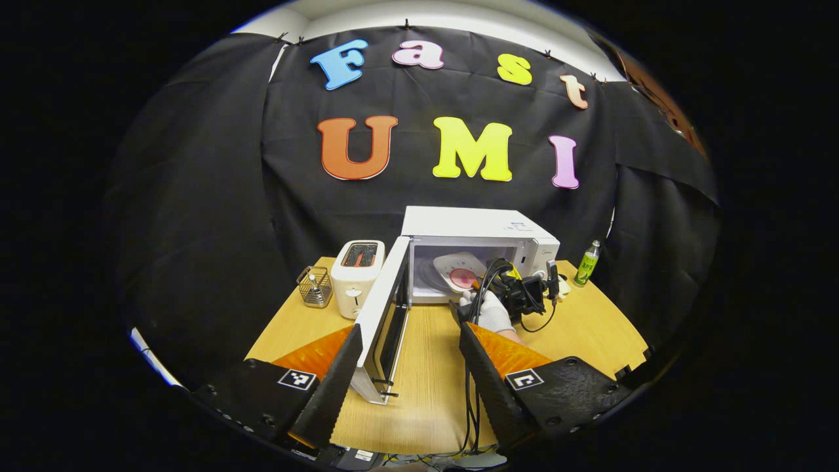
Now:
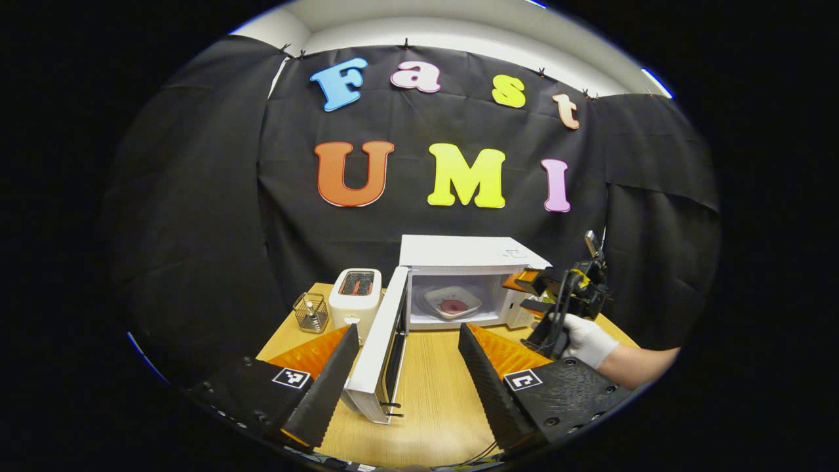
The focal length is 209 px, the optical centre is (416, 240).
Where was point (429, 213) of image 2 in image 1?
[435, 186]
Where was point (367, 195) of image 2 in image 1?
[371, 168]
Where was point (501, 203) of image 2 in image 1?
[507, 176]
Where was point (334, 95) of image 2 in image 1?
[335, 74]
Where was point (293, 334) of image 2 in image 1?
[298, 309]
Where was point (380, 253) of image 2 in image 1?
[385, 225]
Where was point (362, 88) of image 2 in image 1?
[363, 66]
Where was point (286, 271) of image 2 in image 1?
[291, 246]
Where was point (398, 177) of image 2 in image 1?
[403, 150]
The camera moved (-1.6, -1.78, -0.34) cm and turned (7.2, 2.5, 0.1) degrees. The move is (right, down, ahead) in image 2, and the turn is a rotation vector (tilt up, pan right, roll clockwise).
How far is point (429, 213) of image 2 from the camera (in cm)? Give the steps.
In image 1: (435, 186)
Lens distortion: too large to triangulate
Depth by eye ≈ 83.1 cm
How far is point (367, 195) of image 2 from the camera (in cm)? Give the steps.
In image 1: (371, 168)
Lens distortion: too large to triangulate
Depth by eye ≈ 77.2 cm
